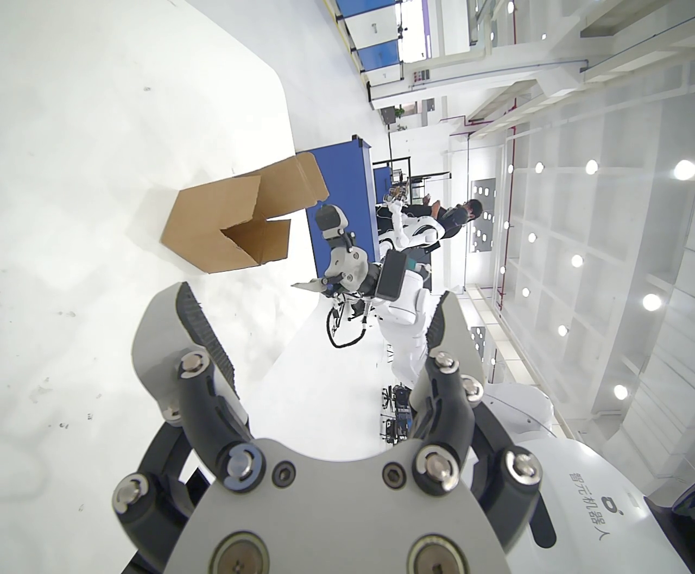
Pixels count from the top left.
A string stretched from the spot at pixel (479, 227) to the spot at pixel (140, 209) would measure 8.24 metres.
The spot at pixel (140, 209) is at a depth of 0.27 metres.
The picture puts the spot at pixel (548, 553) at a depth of 0.23 metres.
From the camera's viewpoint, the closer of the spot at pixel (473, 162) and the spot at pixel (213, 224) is the spot at pixel (213, 224).
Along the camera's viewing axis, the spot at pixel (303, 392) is 2.65 metres out.
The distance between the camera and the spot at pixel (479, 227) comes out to 7.17 metres.
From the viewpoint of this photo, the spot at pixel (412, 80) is 5.49 metres away.
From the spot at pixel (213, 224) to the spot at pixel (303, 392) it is 2.61 metres.
